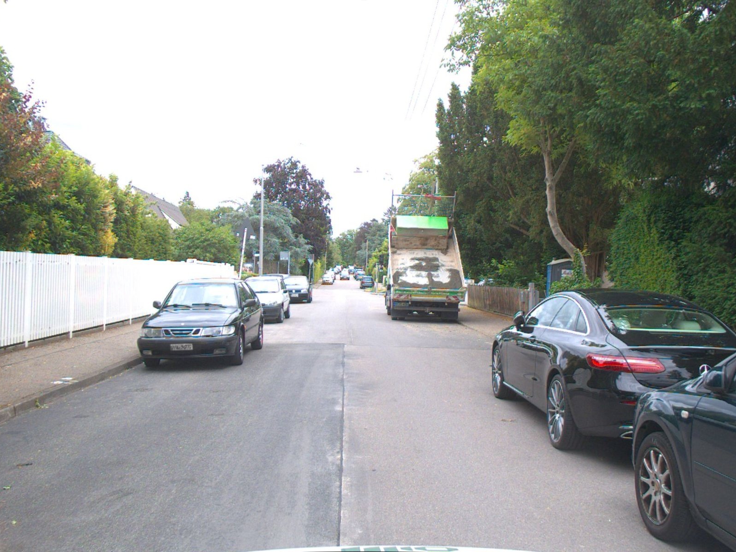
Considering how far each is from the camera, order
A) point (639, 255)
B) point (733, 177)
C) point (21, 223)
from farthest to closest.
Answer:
1. point (639, 255)
2. point (21, 223)
3. point (733, 177)

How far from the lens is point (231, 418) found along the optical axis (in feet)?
26.5

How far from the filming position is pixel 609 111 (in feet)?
35.5

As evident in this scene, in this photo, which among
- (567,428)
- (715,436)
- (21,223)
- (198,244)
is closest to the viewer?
(715,436)

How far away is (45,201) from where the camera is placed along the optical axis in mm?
13187

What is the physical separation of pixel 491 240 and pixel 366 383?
18.3 metres

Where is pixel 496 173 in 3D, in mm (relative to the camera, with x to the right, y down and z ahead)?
(4204, -3205, 24326)

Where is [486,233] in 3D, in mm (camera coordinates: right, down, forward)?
(4549, -1565, 28556)

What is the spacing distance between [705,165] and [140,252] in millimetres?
14793

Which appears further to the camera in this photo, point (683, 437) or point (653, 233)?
point (653, 233)

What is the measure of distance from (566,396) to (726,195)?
6576 mm

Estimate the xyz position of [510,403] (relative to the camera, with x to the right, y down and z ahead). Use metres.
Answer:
(1.78, 1.52, 9.33)

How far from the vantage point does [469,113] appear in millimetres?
25355

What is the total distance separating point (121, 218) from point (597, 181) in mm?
14553

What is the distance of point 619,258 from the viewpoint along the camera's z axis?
50.7ft

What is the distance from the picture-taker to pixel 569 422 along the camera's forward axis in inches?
265

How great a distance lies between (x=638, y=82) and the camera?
11.2 m

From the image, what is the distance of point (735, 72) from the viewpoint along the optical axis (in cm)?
981

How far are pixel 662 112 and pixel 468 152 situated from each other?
16609 mm

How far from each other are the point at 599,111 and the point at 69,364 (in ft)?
29.0

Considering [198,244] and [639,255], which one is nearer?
[639,255]

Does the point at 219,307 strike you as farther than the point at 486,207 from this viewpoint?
No

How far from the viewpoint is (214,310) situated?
512 inches
